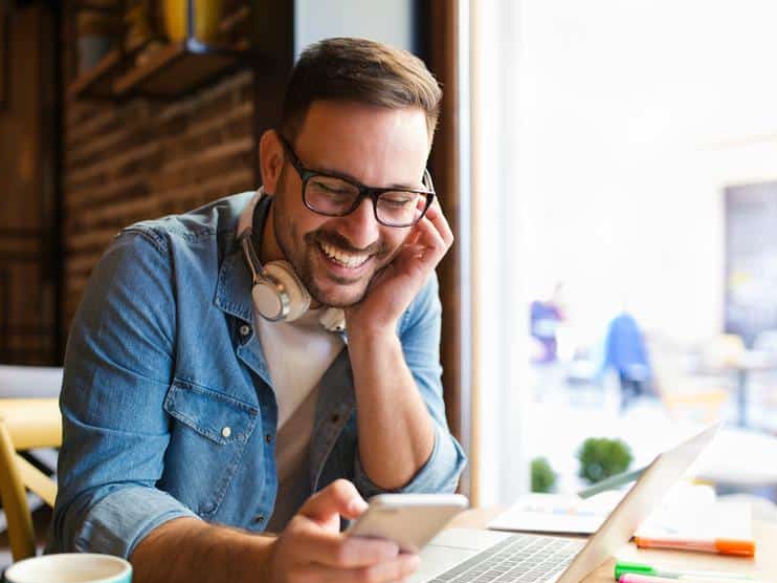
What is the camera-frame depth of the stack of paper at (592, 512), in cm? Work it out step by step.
Edge pixels: (494, 517), (752, 517)
Actual size across the line of sight ~ 37.6 cm
Apparent size = 752 - 494 = 258 px
Focal length ~ 890 px
Depth = focal length * actual size / apparent size = 890 * 37.6 / 258 = 129.7 cm
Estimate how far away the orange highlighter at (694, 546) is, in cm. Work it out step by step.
Edge pixels: (634, 542), (755, 549)
Actual size across the line of sight ~ 15.4 cm
Apparent size = sqrt((755 - 634)**2 + (549 - 542)**2) = 121 px
Depth = focal length * actual size / apparent size = 890 * 15.4 / 121 = 113.3 cm
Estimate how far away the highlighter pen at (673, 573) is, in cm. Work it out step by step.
Edge pixels: (613, 576), (749, 578)
Actual size across the line of sight ~ 15.1 cm
Apparent size = sqrt((749 - 613)**2 + (578 - 576)**2) = 136 px
Depth = focal length * actual size / apparent size = 890 * 15.1 / 136 = 98.8 cm
